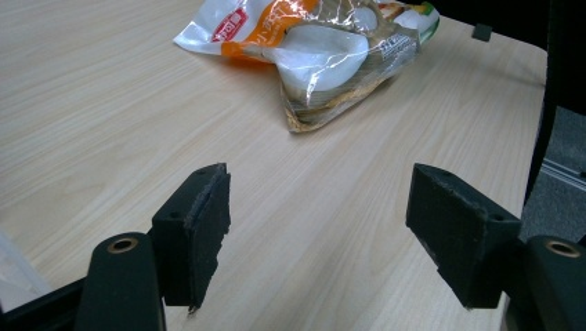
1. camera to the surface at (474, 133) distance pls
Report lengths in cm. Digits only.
25.7
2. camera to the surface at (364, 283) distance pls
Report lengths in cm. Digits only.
16.5
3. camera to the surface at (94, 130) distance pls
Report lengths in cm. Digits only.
22.4
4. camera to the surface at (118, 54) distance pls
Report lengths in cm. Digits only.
29.0
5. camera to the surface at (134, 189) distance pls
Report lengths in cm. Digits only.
19.3
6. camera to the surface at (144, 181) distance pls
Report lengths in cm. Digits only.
19.8
